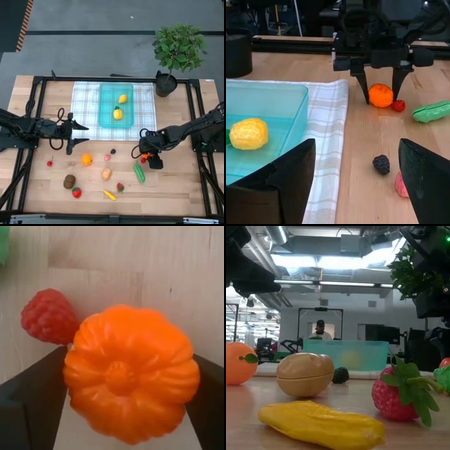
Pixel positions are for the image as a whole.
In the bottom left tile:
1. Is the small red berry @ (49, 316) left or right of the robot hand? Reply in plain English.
The small red berry @ (49, 316)? left.
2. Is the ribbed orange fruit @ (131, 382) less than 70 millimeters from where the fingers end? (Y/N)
Y
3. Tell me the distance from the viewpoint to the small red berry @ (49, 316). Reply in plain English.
Close to 97 millimeters.
